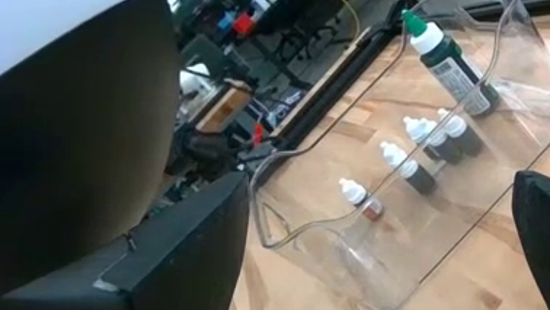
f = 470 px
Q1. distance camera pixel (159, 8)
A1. 13.7 cm

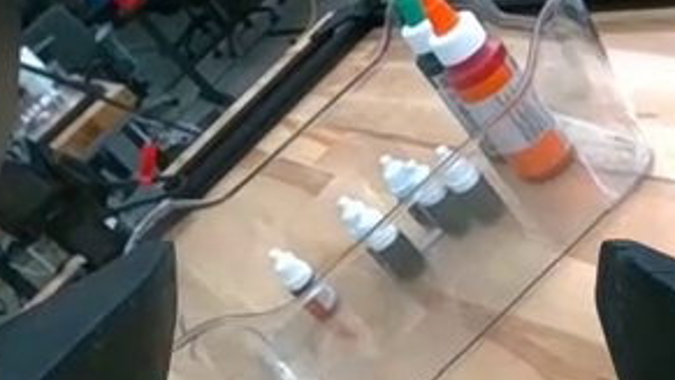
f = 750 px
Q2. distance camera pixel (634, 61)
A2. 44.1 cm

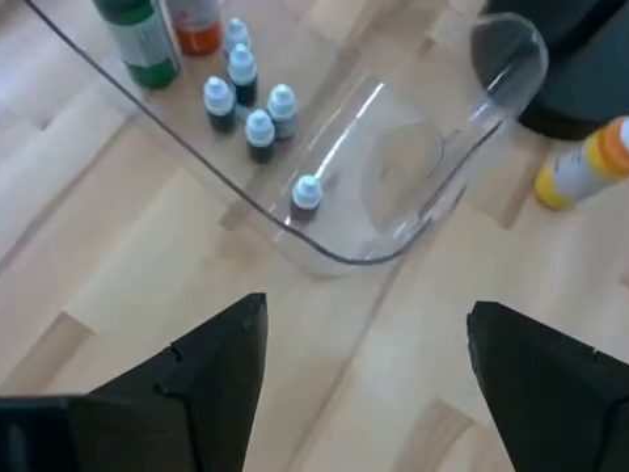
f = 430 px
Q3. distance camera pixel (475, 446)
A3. 26.2 cm

